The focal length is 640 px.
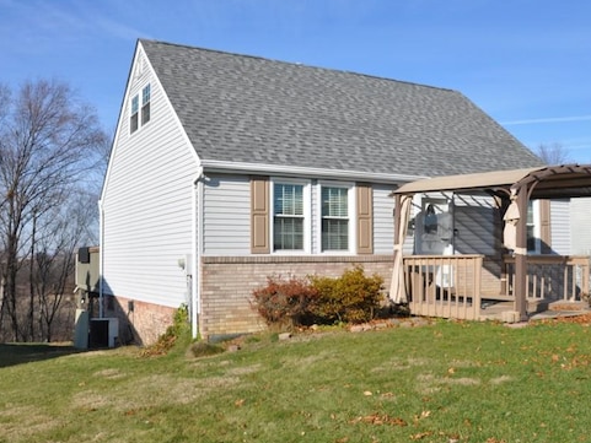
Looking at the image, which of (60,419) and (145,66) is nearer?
(60,419)

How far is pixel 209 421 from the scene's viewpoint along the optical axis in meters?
7.21

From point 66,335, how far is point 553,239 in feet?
110

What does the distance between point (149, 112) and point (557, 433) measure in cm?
1355

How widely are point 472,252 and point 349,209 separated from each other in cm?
381

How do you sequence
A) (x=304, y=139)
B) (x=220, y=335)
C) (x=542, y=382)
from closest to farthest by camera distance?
(x=542, y=382)
(x=220, y=335)
(x=304, y=139)

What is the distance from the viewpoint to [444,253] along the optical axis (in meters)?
15.9

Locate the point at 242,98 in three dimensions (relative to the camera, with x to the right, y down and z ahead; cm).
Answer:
(-133, -310, 1606)

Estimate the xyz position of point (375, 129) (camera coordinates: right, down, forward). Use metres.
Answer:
(2.16, -2.49, 17.17)

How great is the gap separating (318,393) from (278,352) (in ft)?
9.85

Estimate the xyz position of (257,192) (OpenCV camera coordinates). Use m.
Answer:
(-0.81, -0.63, 13.62)

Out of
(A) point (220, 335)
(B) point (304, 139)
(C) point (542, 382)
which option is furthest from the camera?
(B) point (304, 139)

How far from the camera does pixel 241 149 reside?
13.9 meters

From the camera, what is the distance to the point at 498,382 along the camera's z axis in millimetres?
7396

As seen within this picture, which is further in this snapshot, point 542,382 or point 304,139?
point 304,139

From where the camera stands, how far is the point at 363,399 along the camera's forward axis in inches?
286

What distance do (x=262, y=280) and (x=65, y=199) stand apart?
28600 mm

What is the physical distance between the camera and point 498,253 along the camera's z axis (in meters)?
16.8

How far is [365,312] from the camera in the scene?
43.4 feet

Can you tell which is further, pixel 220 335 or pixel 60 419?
pixel 220 335

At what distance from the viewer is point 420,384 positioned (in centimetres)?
760

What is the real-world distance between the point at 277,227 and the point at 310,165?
160cm

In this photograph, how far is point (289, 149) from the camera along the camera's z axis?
1456cm
